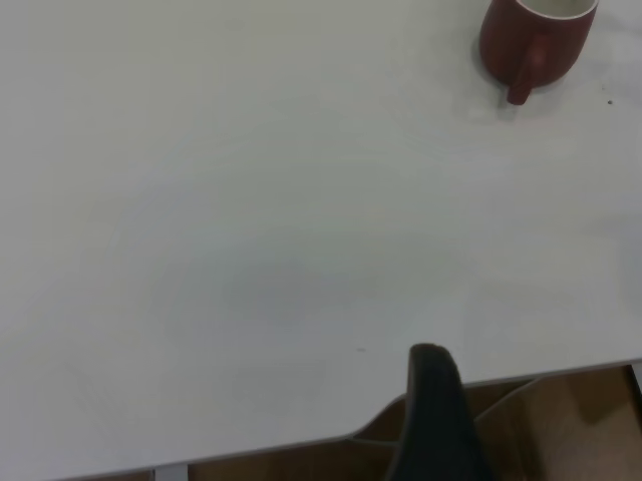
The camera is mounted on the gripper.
At which pixel can you see the red cup, and how far away, in millimetres? Format: JSON
Answer:
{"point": [537, 40], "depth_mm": 511}
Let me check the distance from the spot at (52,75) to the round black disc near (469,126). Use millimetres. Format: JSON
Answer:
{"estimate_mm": null}
